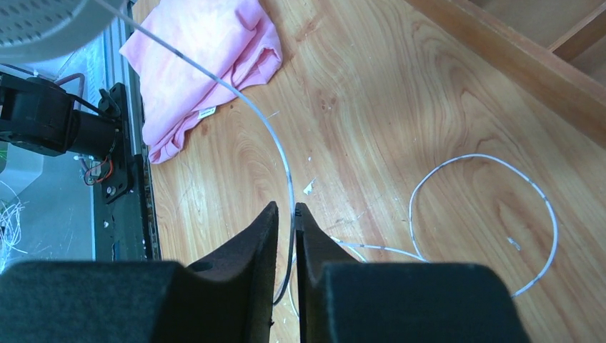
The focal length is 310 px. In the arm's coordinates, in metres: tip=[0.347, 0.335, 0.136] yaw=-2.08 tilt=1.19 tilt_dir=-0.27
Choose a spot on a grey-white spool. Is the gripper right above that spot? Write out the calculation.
Grey-white spool: pixel (47, 26)
Where the gripper would land: (369, 226)
Error right in the image ≈ -0.037 m
Error up in the image ≈ 0.054 m
Image right, in the arm's axes = (cos(yaw), sin(yaw)) = (cos(-2.08), sin(-2.08)) = (-0.487, -0.873)
Image up, in the arm's axes = (-sin(yaw), cos(yaw)) = (0.873, -0.487)
Move = error right × image right + error up × image up = -0.037 × (-0.487, -0.873) + 0.054 × (0.873, -0.487) = (0.065, 0.006) m
Target = tip + move = (0.347, 0.335) + (0.065, 0.006) = (0.412, 0.341) m
Distance to move = √(0.065² + 0.006²) = 0.065 m
Lined up (within 0.02 m)? 0.065 ≥ 0.02, so no
